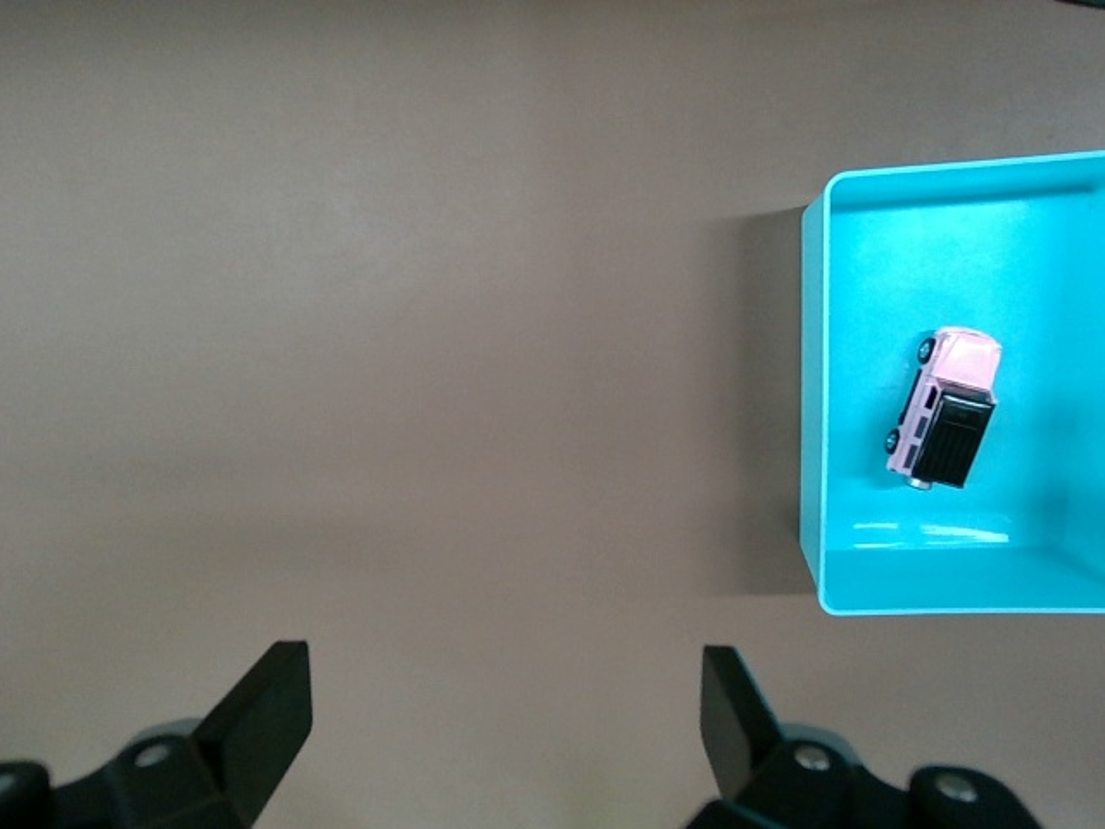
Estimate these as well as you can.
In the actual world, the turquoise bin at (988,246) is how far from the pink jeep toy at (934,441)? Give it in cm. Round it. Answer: 16 cm
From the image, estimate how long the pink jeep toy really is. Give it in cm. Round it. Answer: 13 cm
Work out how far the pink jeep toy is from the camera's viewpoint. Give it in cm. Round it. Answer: 53 cm
